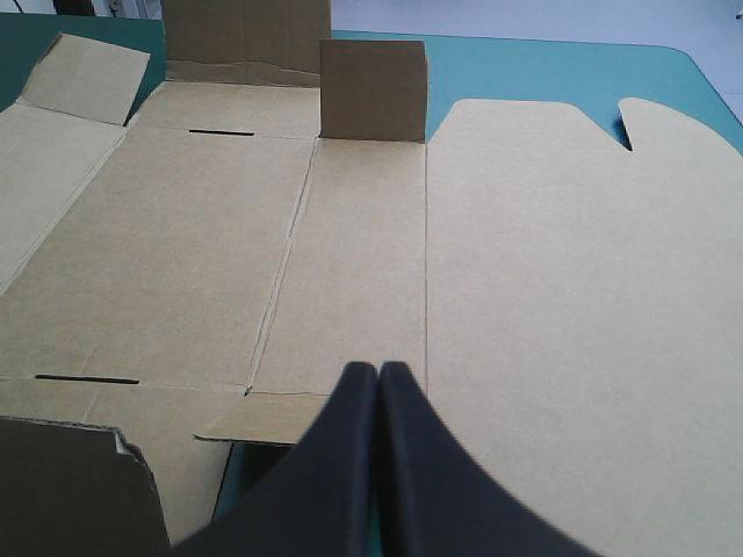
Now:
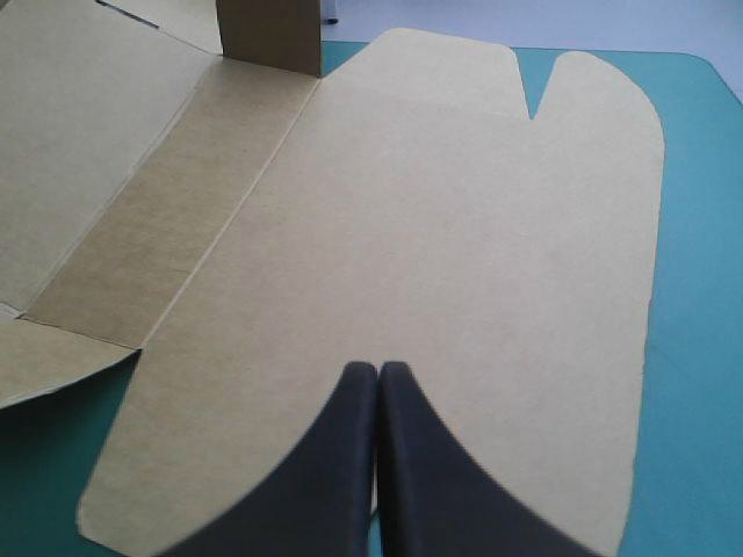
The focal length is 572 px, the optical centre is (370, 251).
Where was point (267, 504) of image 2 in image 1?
on the gripper
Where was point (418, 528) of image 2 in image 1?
on the gripper
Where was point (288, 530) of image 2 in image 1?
on the gripper
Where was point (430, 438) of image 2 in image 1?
on the gripper
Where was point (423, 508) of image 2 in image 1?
on the gripper
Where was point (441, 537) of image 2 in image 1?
on the gripper
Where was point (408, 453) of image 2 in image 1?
on the gripper
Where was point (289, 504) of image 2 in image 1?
on the gripper
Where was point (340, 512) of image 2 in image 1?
on the gripper
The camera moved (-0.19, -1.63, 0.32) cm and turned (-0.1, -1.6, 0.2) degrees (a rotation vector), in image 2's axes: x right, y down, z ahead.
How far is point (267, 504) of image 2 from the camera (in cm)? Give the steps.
Same point in image 1: it moves with the camera, so can't triangulate
Depth by eye ~ 7.0 cm
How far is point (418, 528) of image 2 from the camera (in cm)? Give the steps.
Same point in image 1: it moves with the camera, so can't triangulate
Depth by eye ~ 6.5 cm
